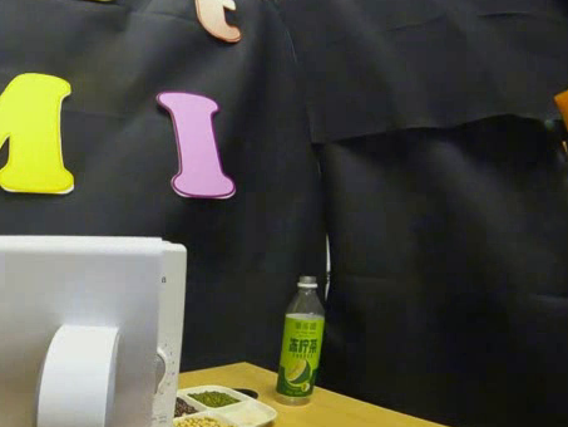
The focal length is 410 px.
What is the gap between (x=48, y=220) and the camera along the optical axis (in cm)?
57.0

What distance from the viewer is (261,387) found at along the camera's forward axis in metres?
0.598

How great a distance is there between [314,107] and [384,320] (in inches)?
26.26

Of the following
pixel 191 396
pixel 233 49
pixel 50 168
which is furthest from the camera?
pixel 233 49

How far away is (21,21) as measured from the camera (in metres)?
0.614

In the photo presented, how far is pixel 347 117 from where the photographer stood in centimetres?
110.0

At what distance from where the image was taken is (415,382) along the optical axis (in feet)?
3.014

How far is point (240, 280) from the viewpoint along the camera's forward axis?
83.3cm

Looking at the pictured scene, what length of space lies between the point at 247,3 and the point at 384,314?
3.582 ft

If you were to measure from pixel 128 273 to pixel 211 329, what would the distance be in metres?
0.704

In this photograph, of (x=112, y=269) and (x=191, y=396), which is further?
(x=191, y=396)

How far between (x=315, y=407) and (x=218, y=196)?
19.55 inches

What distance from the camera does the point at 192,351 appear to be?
2.353 ft

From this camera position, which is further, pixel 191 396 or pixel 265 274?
pixel 265 274

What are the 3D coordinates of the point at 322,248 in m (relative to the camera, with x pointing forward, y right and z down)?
(1.071, 0.105, 0.097)

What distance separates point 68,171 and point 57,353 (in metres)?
0.627

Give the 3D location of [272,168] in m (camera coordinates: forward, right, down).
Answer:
(0.991, -0.022, -0.121)

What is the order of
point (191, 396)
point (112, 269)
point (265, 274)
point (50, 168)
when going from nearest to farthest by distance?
point (112, 269), point (191, 396), point (50, 168), point (265, 274)

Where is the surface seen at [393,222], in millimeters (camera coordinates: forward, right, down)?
(1017, 288, 14)

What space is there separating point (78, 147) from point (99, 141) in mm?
46

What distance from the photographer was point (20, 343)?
3.37 inches

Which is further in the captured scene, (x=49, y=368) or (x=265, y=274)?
(x=265, y=274)

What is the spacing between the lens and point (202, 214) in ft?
2.605
